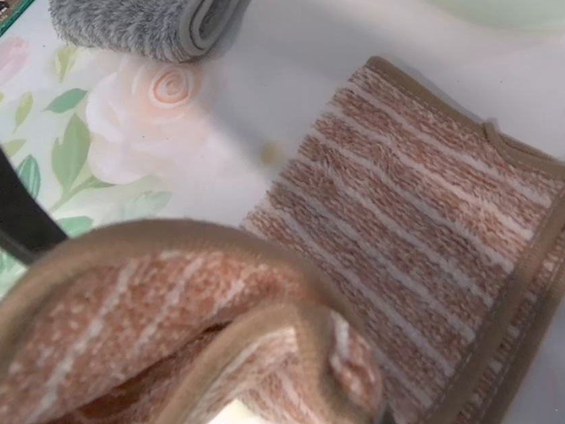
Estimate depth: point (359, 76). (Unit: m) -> 0.227m
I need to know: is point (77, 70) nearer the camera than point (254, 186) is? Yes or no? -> No
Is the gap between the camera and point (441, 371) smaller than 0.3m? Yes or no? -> Yes
